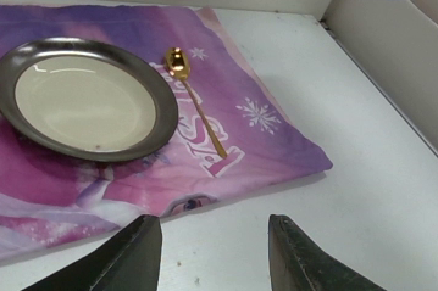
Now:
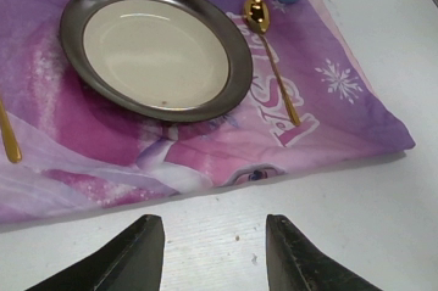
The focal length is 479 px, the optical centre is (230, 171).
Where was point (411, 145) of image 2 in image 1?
[330, 166]
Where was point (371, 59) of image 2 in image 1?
[286, 94]
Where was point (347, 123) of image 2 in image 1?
[269, 151]
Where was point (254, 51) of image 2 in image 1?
[178, 95]
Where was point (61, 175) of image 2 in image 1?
[3, 220]
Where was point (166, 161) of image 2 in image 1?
[104, 198]
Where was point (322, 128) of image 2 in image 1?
[248, 158]
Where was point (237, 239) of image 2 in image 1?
[178, 264]
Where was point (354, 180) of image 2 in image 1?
[282, 201]
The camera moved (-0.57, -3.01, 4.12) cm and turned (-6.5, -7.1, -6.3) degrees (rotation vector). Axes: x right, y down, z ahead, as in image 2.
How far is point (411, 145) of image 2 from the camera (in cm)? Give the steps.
In image 1: (330, 166)
Lens distortion: small
With the camera's turn undone = (330, 166) rotated by (6.5, 7.1, 6.3) degrees = (398, 125)
Disparity in y = 125 - 145 = -20 px
Pixels from centre = 125 - 171 = -46 px
Depth = (focal length · move down - pixels from centre · move ahead) / disparity = (479 · (-3.01) - (-46) · 4.12) / (-20) = (-1441.79 - (-189.52)) / (-20) = -1252.27 / (-20) = 62.6 cm
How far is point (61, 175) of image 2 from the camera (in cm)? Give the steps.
In image 1: (3, 220)
Lens distortion: small
With the camera's turn undone = (3, 220) rotated by (6.5, 7.1, 6.3) degrees = (72, 144)
Disparity in y = 144 - 175 = -31 px
Pixels from centre = 144 - 171 = -27 px
Depth = (focal length · move down - pixels from centre · move ahead) / disparity = (479 · (-3.01) - (-27) · 4.12) / (-31) = (-1441.79 - (-111.24)) / (-31) = -1330.55 / (-31) = 42.9 cm
